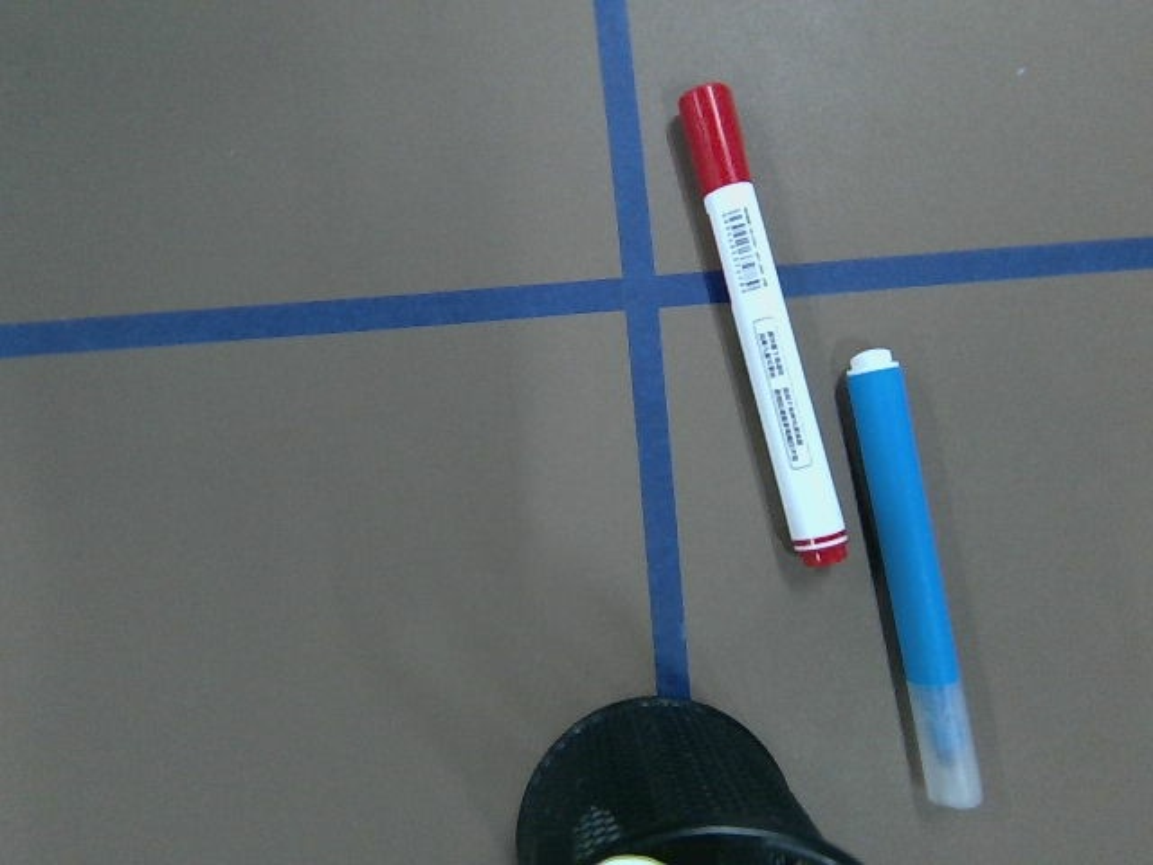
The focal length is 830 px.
The blue pen at (878, 397) is approximately 0.014 meters in width.
The red cap at (710, 121) is approximately 0.015 meters in width.
The estimate for the length of the blue pen at (878, 397) is 0.133 meters.
The longest side of the red cap at (710, 121) is approximately 0.030 meters.
